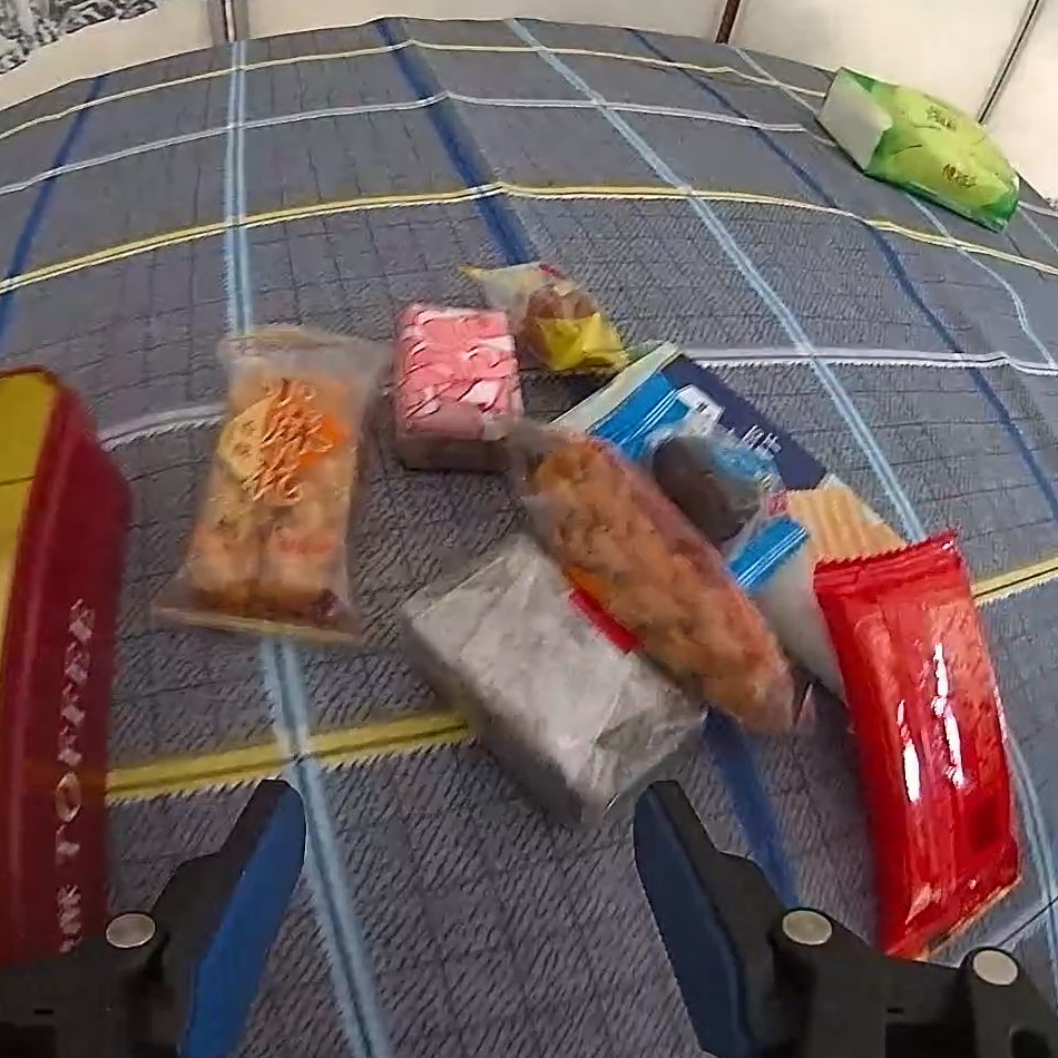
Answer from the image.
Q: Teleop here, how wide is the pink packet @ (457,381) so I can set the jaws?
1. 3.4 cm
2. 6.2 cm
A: 1.
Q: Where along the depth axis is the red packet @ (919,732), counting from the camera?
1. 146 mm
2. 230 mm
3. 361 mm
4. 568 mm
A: 1.
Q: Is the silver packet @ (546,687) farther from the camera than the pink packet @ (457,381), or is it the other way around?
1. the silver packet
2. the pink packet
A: 2.
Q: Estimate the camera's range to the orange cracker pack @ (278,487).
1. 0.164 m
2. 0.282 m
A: 1.
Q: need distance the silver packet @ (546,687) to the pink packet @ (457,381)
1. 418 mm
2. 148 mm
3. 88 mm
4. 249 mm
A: 3.
